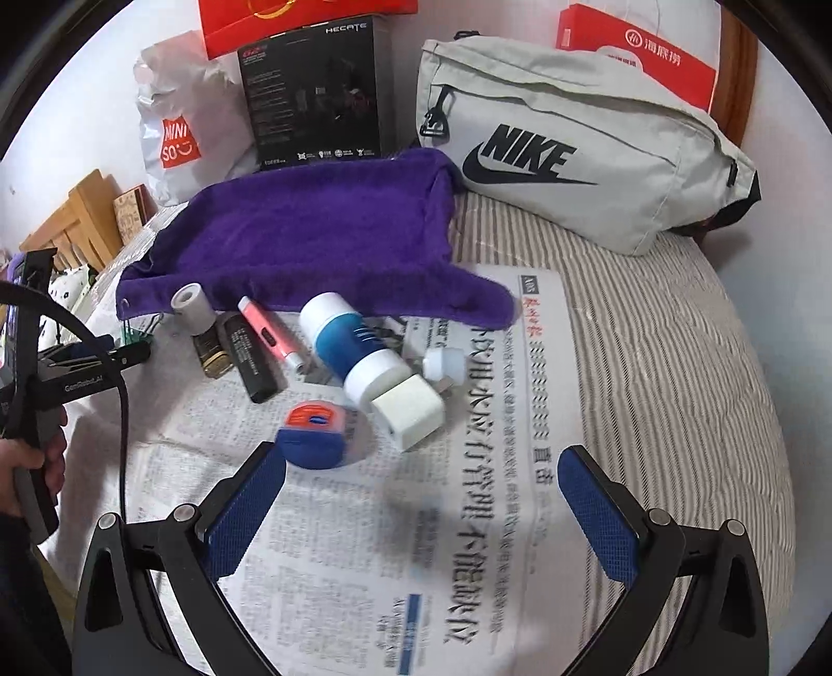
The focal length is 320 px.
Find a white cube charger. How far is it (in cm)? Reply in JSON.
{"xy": [408, 414], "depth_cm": 15.5}
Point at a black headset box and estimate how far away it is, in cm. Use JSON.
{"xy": [317, 94], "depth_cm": 31.9}
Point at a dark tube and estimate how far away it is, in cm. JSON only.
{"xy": [250, 354], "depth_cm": 19.4}
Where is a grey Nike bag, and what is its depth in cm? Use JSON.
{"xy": [577, 156], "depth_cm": 23.1}
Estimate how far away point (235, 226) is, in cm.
30.9
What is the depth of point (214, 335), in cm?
20.7
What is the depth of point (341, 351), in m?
0.170
